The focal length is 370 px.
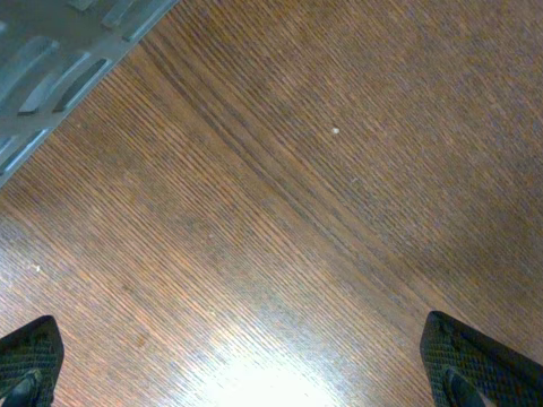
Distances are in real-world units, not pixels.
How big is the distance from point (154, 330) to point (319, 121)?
0.14m

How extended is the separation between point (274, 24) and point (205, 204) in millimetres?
94

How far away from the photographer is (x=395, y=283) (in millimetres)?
204

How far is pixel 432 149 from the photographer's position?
0.19 metres

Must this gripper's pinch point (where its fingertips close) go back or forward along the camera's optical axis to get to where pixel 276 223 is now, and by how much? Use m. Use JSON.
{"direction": "forward", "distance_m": 0.099}

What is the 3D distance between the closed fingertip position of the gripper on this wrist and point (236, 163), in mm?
107

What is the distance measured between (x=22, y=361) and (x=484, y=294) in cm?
21.6

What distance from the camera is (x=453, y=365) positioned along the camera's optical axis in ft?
0.28

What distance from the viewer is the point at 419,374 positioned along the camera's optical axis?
8.48 inches

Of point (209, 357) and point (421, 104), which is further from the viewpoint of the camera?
point (209, 357)

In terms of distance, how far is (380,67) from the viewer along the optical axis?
0.18m

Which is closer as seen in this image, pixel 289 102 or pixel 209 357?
pixel 289 102

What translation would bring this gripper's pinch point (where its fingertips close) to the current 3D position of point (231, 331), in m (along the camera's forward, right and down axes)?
(0.110, -0.015, 0.038)

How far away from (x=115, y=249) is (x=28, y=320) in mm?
69

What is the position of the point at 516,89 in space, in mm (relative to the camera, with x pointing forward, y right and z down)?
(187, 119, -55)

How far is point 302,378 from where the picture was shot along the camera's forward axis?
0.21 m

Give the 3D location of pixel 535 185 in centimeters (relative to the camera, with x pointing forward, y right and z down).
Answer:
(19.7, 13.5, -0.9)

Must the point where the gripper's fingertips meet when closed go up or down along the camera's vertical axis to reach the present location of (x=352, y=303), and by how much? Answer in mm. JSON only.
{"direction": "down", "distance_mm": 21}

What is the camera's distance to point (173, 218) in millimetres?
190

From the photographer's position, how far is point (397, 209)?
0.20 meters

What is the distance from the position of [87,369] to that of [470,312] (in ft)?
0.72

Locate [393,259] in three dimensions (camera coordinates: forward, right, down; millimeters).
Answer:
(201, 64, 30)

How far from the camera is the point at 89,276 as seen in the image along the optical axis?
0.19 meters

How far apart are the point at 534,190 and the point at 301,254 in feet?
0.41

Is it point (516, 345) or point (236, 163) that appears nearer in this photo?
point (236, 163)
